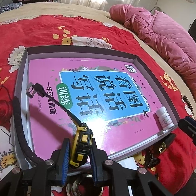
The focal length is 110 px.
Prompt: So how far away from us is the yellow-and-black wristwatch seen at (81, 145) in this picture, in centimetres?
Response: 9

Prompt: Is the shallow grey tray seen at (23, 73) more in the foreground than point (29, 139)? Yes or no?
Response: No.

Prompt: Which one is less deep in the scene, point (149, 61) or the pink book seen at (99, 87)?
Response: pink book seen at (99, 87)

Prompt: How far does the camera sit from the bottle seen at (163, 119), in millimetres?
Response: 195

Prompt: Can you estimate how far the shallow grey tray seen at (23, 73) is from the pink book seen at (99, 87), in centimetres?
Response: 14

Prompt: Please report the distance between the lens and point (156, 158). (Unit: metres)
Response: 0.15

